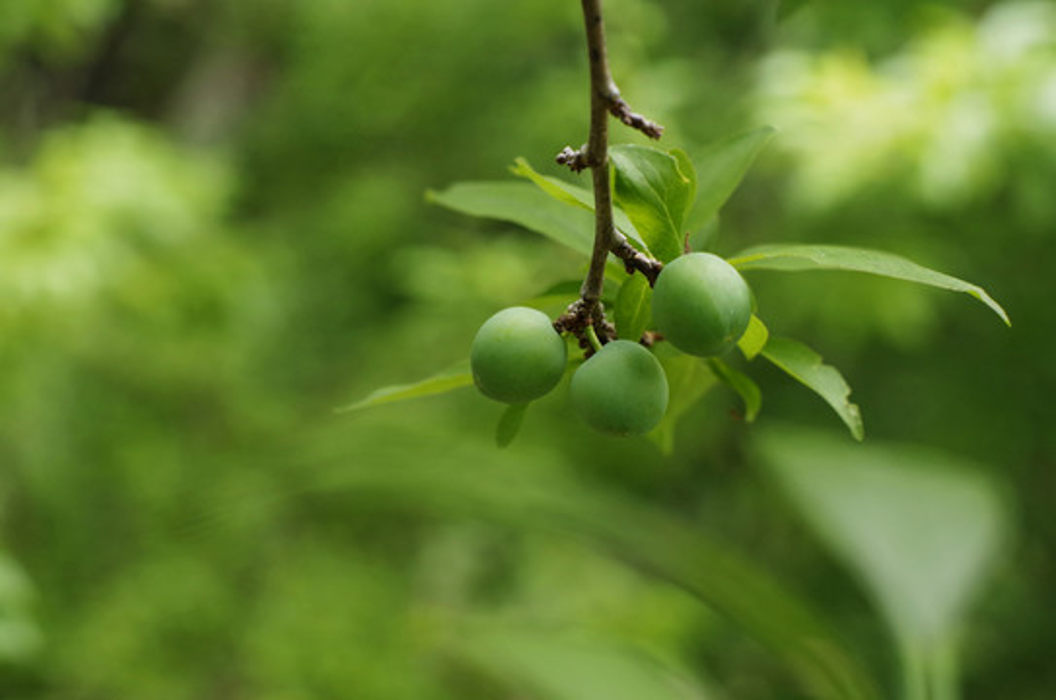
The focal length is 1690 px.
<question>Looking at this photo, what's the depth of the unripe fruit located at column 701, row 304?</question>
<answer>The camera is separated from the unripe fruit located at column 701, row 304 by 353 mm.</answer>
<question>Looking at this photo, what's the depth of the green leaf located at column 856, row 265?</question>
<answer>The camera is separated from the green leaf located at column 856, row 265 by 345 mm.</answer>
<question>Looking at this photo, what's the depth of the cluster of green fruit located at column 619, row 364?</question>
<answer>The camera is separated from the cluster of green fruit located at column 619, row 364 by 371 mm.</answer>
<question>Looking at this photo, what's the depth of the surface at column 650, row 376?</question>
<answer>The camera is separated from the surface at column 650, row 376 by 376 mm.</answer>
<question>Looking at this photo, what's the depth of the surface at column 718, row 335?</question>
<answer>The camera is separated from the surface at column 718, row 335 by 356 mm.</answer>
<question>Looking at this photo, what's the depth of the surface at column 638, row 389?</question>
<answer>The camera is separated from the surface at column 638, row 389 by 372 mm.</answer>
